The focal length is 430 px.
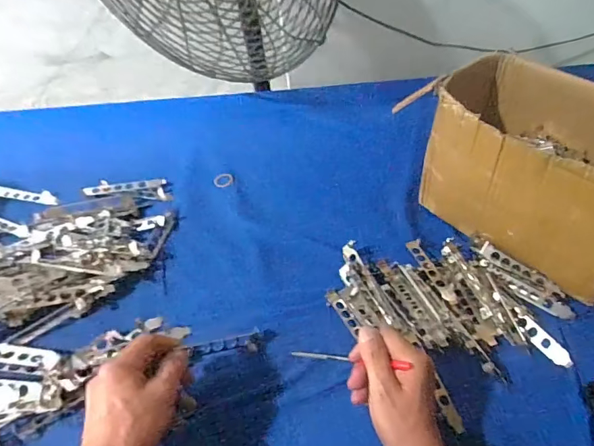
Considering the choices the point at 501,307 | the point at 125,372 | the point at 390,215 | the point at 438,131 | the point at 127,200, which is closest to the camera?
the point at 125,372

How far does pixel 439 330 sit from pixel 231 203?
39.5 centimetres

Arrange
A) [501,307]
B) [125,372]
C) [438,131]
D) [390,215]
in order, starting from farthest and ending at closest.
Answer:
[390,215] → [438,131] → [501,307] → [125,372]

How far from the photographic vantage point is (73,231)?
0.664 m

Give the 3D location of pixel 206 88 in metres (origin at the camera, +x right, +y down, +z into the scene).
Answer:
(-0.477, -0.747, 2.588)

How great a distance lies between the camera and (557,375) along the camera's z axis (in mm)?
442

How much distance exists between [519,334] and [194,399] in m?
0.375

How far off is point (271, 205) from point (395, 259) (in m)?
0.236

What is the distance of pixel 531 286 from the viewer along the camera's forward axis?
0.527m

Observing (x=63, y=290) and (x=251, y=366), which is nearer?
(x=251, y=366)

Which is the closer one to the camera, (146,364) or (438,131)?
(146,364)

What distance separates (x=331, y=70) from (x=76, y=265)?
3.207 ft

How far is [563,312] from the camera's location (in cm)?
49.8

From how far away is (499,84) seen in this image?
0.649m

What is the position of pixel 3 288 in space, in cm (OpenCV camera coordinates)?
(-34.0, 8.0, 58.5)

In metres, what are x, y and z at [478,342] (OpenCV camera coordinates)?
(0.214, 0.140, 0.477)

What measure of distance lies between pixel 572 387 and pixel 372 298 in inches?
9.80

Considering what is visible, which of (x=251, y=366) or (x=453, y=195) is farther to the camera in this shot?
(x=453, y=195)

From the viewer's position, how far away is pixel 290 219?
69.4cm

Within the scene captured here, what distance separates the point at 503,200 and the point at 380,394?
30.6 centimetres

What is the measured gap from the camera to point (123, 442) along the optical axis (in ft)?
1.192

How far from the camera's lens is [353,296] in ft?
1.722

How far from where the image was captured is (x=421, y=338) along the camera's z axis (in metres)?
0.490
